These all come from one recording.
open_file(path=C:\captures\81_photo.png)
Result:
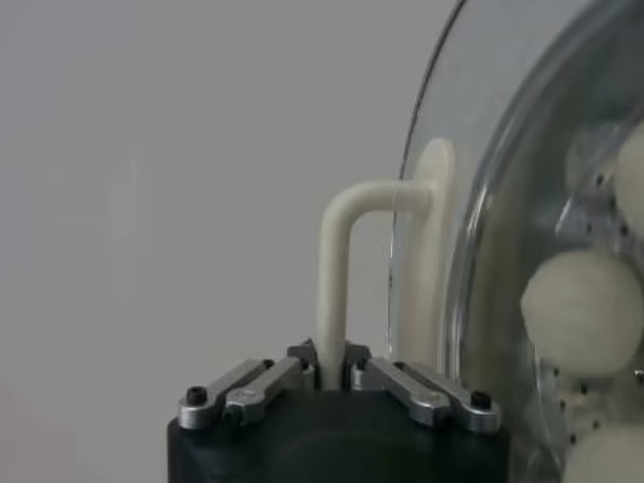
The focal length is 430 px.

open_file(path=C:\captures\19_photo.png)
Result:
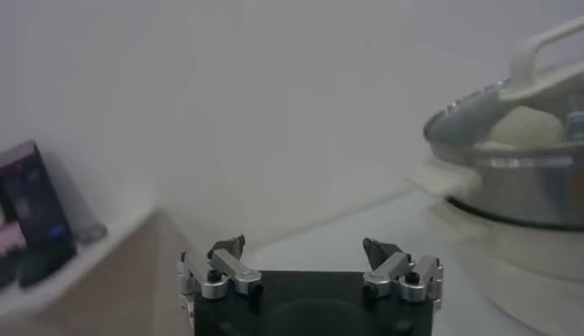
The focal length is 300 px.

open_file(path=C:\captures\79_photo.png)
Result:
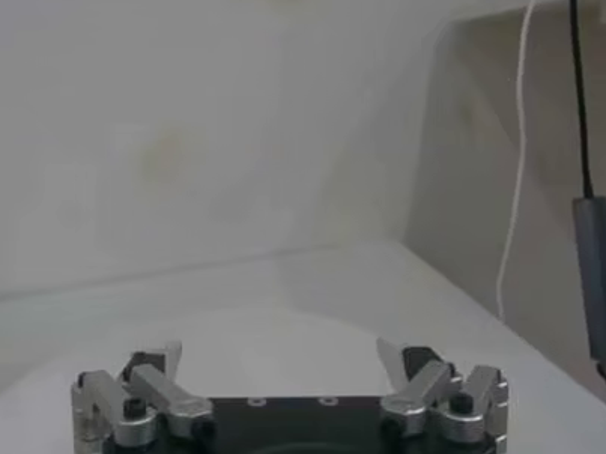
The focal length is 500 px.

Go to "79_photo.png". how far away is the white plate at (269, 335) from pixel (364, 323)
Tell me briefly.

Straight line: 9.0 cm.

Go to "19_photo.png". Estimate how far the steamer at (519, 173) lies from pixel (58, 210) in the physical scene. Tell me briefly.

Roughly 89.6 cm.

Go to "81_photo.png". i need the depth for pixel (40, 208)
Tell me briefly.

The camera is 51.1 cm from pixel (40, 208).

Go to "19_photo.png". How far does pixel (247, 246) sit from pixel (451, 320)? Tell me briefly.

About 51.0 cm.

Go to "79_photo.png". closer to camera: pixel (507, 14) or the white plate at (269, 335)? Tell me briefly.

Should be the white plate at (269, 335).

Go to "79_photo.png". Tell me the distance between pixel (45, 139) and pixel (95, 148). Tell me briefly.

Roughly 5.5 cm in a straight line.

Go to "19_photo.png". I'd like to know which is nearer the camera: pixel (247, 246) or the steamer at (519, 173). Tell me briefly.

Closer: the steamer at (519, 173)

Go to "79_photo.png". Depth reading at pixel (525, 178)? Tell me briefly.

Depth: 68.0 cm.

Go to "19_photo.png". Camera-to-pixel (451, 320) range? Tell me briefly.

Depth: 37.1 cm.

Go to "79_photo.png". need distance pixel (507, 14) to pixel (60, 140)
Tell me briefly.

Roughly 48.7 cm.

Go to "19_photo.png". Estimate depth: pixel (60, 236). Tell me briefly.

The camera is 71.8 cm from pixel (60, 236).

